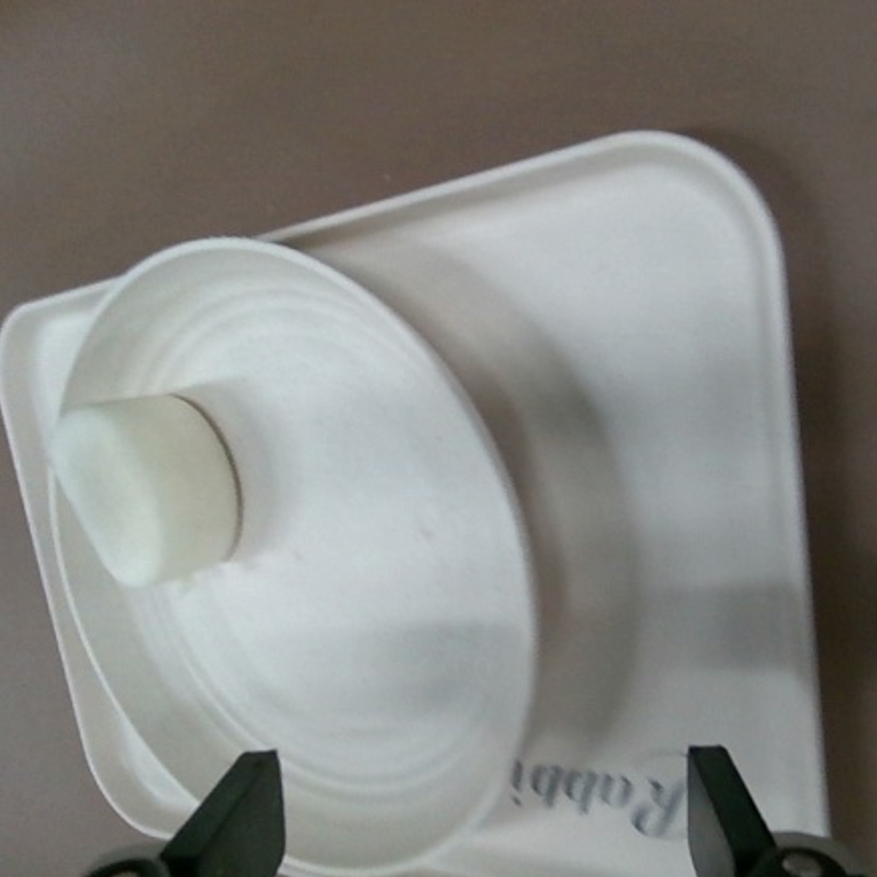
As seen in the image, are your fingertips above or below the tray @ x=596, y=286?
In the image, the fingertips are below the tray @ x=596, y=286.
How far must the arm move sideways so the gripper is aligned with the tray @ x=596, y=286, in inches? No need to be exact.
Just about 1 inch right.
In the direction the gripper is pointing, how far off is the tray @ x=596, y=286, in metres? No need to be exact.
Around 0.05 metres forward.
